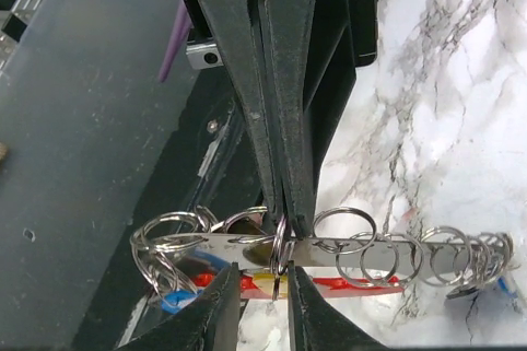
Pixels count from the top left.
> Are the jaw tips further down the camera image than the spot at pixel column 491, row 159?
yes
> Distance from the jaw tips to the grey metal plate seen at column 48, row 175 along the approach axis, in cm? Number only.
27.5
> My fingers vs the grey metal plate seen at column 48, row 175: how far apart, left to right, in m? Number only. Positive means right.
-0.257
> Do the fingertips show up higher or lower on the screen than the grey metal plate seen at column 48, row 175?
lower
